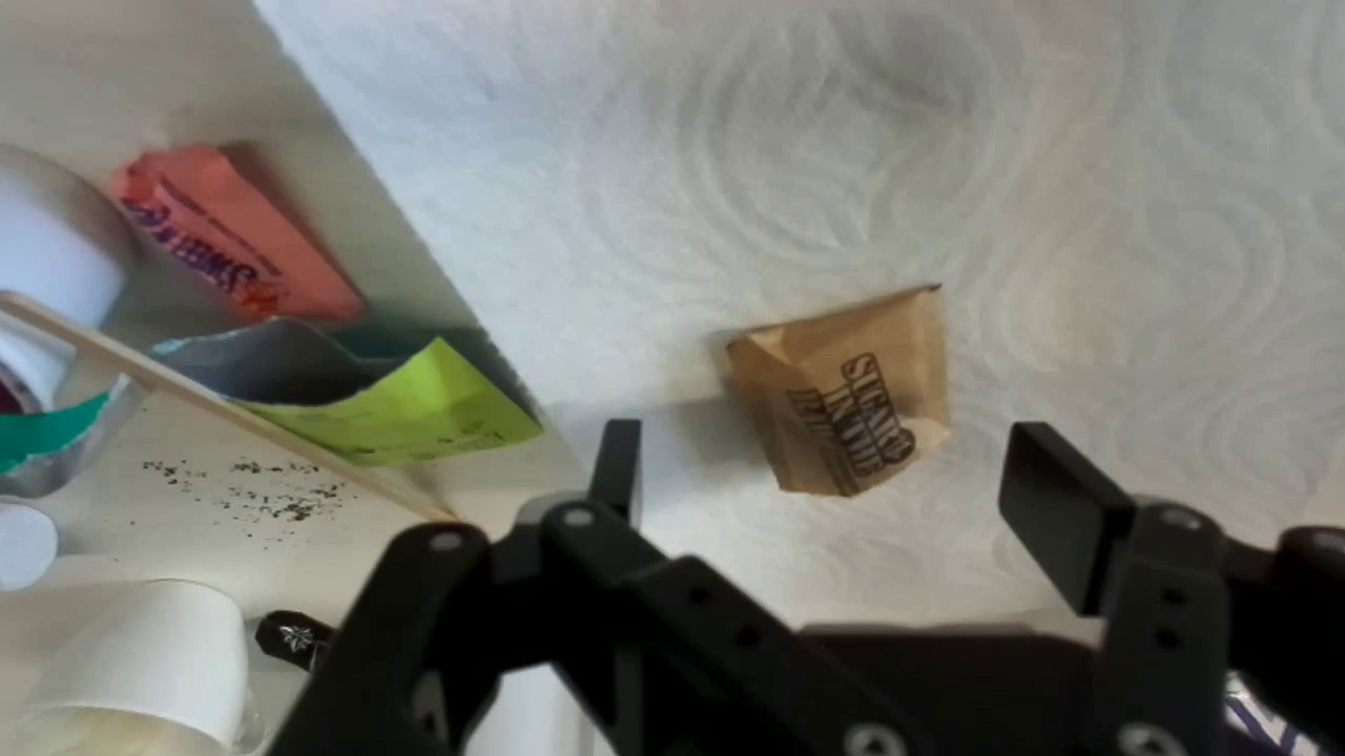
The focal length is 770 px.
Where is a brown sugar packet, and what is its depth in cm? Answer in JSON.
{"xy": [850, 393], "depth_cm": 16.3}
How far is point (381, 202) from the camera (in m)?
0.156
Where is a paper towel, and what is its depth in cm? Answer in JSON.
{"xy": [819, 158], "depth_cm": 13.7}
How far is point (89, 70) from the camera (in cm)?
13.7
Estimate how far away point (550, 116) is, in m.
0.129
